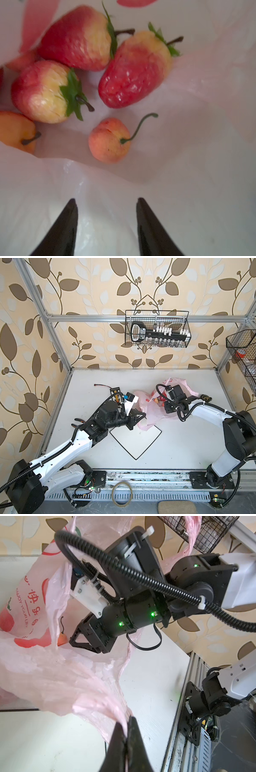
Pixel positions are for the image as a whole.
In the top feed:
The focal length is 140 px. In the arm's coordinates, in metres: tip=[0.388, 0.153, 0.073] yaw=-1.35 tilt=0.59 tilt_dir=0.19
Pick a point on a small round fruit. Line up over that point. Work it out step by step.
Small round fruit: at (108, 142)
Where the gripper would land: (104, 181)
Gap right in the picture ~ 0.004 m
Gap up in the picture ~ 0.039 m
Picture right, in the arm's axes = (cos(yaw), sin(yaw)) = (cos(-1.35), sin(-1.35)) = (0.219, -0.976)
Picture up, in the arm's axes = (-sin(yaw), cos(yaw)) = (0.976, 0.219)
Move = gap right * picture right + gap up * picture up = 0.004 * (0.219, -0.976) + 0.039 * (0.976, 0.219) = (0.039, 0.005) m
Target = tip + move = (0.388, 0.153) + (0.039, 0.005) = (0.427, 0.158) m
Distance to move = sqrt(0.039**2 + 0.005**2) = 0.039 m
Lined up before the move (within 0.02 m)? 0.039 >= 0.02, so no
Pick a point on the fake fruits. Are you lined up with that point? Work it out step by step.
Fake fruits: at (50, 93)
Where the gripper would land: (104, 181)
Gap right in the picture ~ -0.047 m
Gap up in the picture ~ 0.079 m
Picture right, in the arm's axes = (cos(yaw), sin(yaw)) = (cos(-1.35), sin(-1.35)) = (0.219, -0.976)
Picture up, in the arm's axes = (-sin(yaw), cos(yaw)) = (0.976, 0.219)
Move = gap right * picture right + gap up * picture up = -0.047 * (0.219, -0.976) + 0.079 * (0.976, 0.219) = (0.067, 0.063) m
Target = tip + move = (0.388, 0.153) + (0.067, 0.063) = (0.455, 0.216) m
Distance to move = sqrt(0.067**2 + 0.063**2) = 0.092 m
Lined up (within 0.02 m)? 0.092 >= 0.02, so no
